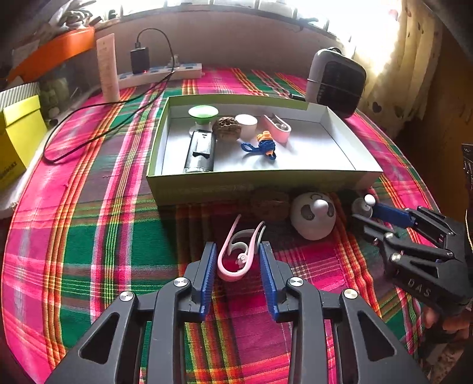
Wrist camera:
> To bring the tray located at x=322, y=156 to the walnut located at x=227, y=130, should the robot move it toward the left or the right side of the image?
left
> Moving the pink clip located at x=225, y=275 toward the tray located at x=322, y=156: is that a move to the left or to the right in this view?
right
> To get the tray located at x=322, y=156 onto the pink clip, is the required image direction down or up?
down
> vertically in the picture, does the walnut go down or up to reach the pink clip?
down
> Is the width of the walnut too great for fingers that open to 3 in?
no
> Which way does the pink clip need to move relative to the camera to reach the tray located at x=322, y=156, farther or closer?
farther
